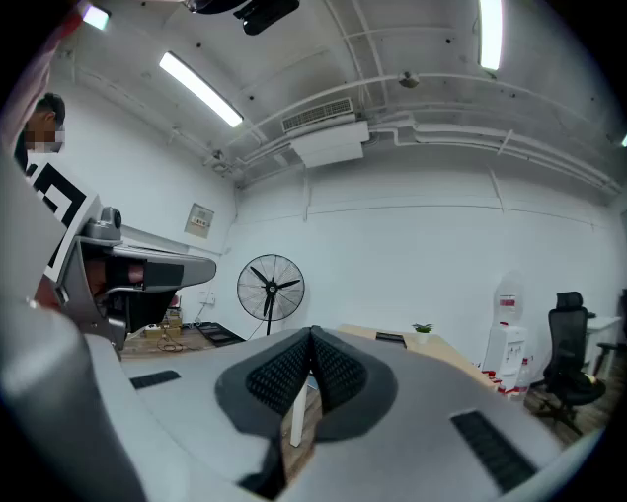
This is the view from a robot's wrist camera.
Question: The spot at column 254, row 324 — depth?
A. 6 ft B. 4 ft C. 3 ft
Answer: A

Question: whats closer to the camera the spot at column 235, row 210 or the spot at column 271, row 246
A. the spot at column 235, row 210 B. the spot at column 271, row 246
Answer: B

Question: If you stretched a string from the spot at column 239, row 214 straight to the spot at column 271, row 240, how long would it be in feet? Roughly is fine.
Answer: 4 ft.

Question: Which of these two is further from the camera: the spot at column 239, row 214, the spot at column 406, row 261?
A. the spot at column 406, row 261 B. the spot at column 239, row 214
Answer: B

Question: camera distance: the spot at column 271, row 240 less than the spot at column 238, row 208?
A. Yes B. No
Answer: A

